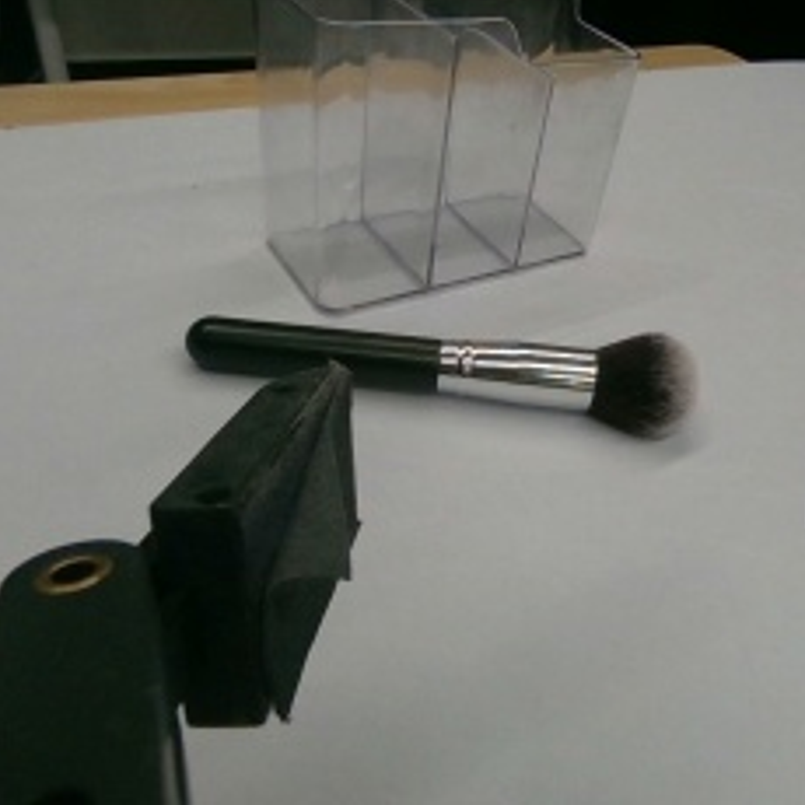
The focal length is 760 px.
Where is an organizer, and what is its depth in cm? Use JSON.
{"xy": [446, 89], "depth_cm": 23.8}
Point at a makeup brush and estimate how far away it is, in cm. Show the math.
Location: (628, 379)
Edges: (199, 367), (693, 386)
Apparent size = √((693 - 199)² + (386 - 367)²) = 494 px
True size ≈ 15.7 cm
Depth = focal length × true size / apparent size = 760 × 15.7 / 494 = 24.2 cm
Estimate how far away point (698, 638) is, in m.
0.195
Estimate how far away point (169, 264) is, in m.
0.279
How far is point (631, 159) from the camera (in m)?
0.427
